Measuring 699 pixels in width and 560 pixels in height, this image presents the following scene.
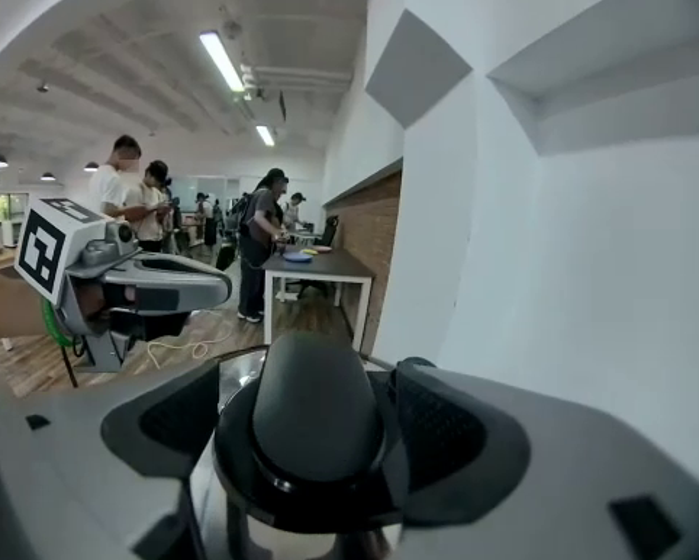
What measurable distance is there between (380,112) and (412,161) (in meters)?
0.75

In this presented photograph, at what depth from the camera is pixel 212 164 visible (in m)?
3.70

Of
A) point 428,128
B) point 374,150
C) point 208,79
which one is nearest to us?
point 428,128

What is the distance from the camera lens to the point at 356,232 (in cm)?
213.1

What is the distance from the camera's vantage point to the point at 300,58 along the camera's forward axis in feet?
5.68

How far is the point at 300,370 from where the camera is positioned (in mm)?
83

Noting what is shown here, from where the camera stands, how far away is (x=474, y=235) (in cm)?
41.1

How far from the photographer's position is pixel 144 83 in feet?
4.99

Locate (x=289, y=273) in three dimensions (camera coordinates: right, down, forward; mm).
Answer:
(-398, -40, 1419)

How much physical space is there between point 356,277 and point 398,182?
0.67 meters

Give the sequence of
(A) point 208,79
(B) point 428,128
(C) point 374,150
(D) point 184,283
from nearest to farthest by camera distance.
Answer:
(D) point 184,283, (B) point 428,128, (C) point 374,150, (A) point 208,79

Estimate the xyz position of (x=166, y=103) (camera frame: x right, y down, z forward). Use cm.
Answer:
(-294.1, -292.6, 215.1)

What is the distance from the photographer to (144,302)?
0.404 feet

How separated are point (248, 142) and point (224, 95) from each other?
1.49m

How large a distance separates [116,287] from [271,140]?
15.999ft

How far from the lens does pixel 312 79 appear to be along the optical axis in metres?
1.85

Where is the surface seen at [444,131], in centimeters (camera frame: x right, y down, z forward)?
(24.8, -35.6, 46.4)

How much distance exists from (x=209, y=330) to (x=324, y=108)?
11.921ft

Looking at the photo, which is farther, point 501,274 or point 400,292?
point 400,292

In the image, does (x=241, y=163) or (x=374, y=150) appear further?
(x=241, y=163)

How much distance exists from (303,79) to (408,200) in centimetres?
239.0

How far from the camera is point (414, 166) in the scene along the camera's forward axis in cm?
63.9

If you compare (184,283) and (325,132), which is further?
(325,132)
